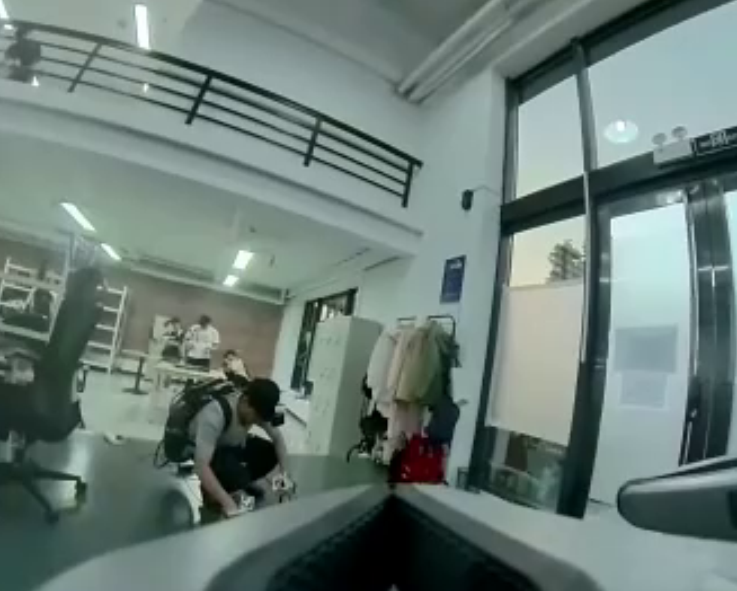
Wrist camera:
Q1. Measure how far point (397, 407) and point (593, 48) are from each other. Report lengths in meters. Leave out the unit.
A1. 3.806

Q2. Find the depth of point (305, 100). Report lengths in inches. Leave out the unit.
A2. 140.3

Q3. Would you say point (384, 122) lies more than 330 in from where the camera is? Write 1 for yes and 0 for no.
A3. 0

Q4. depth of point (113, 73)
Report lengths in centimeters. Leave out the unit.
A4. 256.0

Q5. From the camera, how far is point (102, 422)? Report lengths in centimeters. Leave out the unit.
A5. 313.4

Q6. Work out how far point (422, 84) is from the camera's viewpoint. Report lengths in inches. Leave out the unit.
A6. 155.1

